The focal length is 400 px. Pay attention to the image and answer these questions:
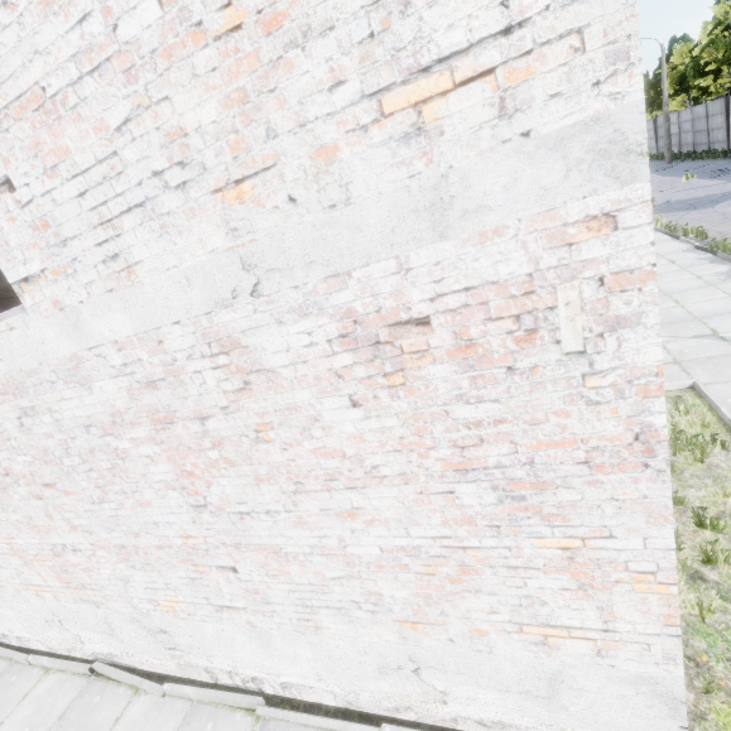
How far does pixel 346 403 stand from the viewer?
2.58 metres

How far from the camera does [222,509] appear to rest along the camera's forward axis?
11.2 feet

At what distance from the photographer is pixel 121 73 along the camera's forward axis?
2087 mm

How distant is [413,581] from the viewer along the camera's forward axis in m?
3.12

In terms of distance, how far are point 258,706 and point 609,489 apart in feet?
15.0

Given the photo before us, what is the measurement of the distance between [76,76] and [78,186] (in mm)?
579

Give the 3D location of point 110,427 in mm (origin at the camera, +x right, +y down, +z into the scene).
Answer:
(-2173, 528, 3382)

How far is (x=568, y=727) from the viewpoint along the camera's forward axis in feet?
11.0

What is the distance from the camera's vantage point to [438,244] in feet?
6.60

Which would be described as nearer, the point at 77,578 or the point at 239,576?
the point at 239,576

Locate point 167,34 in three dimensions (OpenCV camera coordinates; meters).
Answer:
(-0.96, -1.60, 1.95)

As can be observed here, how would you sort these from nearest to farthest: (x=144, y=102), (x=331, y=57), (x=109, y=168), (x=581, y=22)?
1. (x=581, y=22)
2. (x=331, y=57)
3. (x=144, y=102)
4. (x=109, y=168)

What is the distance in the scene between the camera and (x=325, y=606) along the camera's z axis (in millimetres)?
3603

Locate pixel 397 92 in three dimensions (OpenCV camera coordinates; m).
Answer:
(0.14, -1.20, 1.79)

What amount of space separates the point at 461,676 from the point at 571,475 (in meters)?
2.35

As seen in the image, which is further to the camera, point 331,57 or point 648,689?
point 648,689

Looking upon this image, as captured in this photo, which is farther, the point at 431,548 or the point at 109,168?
the point at 431,548

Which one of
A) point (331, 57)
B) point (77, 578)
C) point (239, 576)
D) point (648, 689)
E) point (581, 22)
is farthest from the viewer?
point (77, 578)

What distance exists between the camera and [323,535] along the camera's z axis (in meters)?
3.19

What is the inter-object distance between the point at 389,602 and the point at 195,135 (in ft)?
11.7

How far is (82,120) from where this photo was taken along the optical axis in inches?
89.0

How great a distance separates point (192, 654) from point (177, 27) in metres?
6.02

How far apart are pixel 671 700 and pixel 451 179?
12.5 feet
